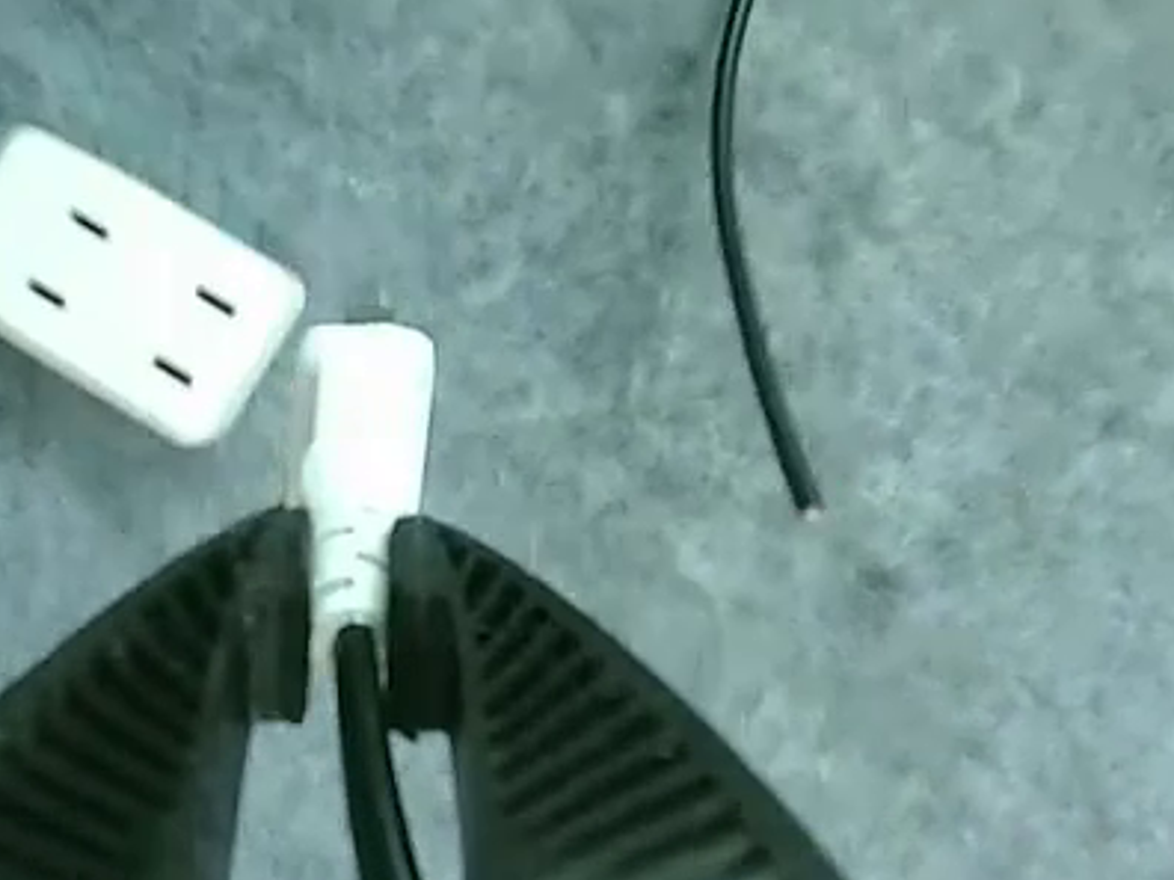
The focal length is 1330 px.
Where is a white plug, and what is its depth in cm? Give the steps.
Pixel: (84, 265)
Edges: (47, 363), (151, 190)
Span in the image = √((151 − 47)² + (363 − 190)²) = 202 px
True span ≈ 2.9 cm
Distance from the camera = focal length × true span ÷ span in the image = 1330 × 2.9 ÷ 202 = 19.1 cm
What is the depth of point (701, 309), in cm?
21.8
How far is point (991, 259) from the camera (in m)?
0.221
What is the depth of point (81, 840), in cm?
8.6
